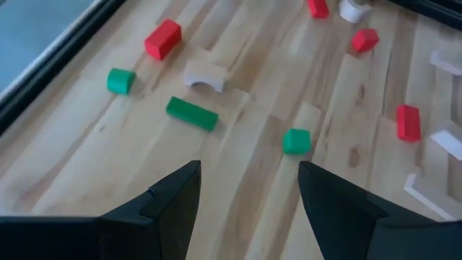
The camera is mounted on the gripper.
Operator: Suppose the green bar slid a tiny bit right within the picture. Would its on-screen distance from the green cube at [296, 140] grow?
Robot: no
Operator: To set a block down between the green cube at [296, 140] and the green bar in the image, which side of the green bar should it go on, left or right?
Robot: right
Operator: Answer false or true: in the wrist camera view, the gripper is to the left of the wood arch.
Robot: false
